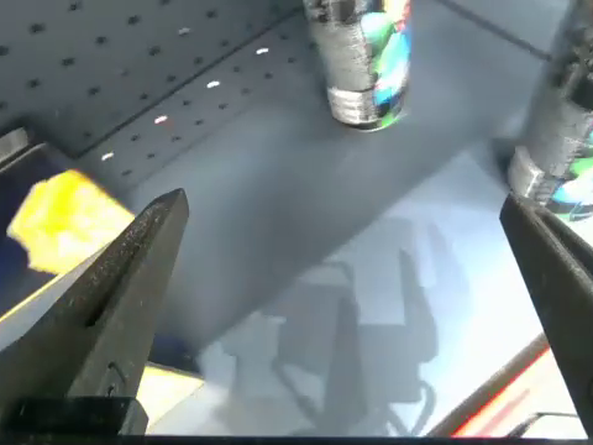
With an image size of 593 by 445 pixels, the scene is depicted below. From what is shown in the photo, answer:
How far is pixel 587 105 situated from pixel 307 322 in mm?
185

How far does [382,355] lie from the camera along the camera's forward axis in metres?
0.231

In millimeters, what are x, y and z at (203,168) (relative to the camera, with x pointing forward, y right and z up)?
(317, -72, 42)

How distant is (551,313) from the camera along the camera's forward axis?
0.096 metres

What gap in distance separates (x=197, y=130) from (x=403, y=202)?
6.52 inches

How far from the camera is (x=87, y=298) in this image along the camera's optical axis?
0.279ft

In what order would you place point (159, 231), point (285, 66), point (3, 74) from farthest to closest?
point (285, 66)
point (3, 74)
point (159, 231)

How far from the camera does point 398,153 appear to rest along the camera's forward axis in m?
0.295

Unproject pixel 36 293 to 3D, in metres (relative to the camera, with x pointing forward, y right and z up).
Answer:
(0.304, -0.193, -0.053)

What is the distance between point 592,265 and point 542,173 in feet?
0.545

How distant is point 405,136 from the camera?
302 millimetres

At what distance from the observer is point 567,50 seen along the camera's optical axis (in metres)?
0.175

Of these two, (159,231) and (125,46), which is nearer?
(159,231)

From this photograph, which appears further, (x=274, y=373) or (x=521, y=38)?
(x=521, y=38)

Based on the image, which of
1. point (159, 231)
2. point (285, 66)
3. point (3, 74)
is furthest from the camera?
point (285, 66)

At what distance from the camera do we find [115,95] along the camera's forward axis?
261 mm

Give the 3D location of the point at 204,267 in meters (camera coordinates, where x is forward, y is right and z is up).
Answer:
(0.277, -0.062, -0.031)

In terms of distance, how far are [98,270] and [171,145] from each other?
0.239 m

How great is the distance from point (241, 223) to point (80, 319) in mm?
208

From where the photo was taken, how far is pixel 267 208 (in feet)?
0.953

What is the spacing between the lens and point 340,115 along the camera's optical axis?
0.309 metres

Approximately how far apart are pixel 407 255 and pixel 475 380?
82 millimetres

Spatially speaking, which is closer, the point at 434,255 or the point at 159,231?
the point at 159,231
